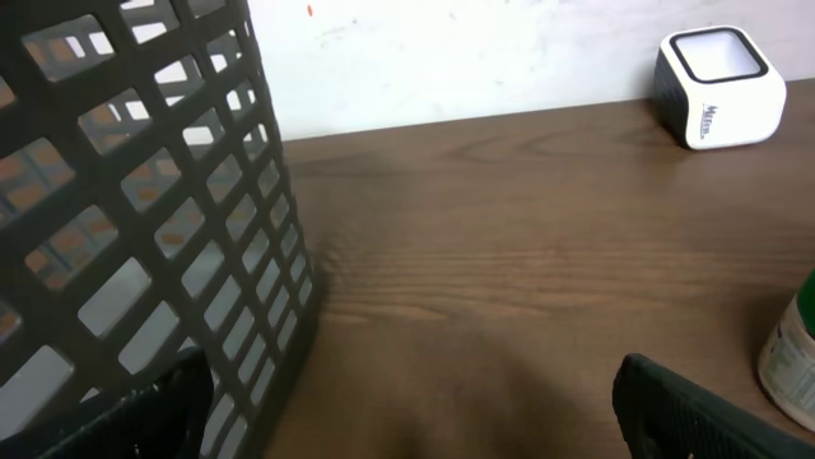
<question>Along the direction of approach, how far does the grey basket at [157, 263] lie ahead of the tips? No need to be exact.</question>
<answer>0.06 m.</answer>
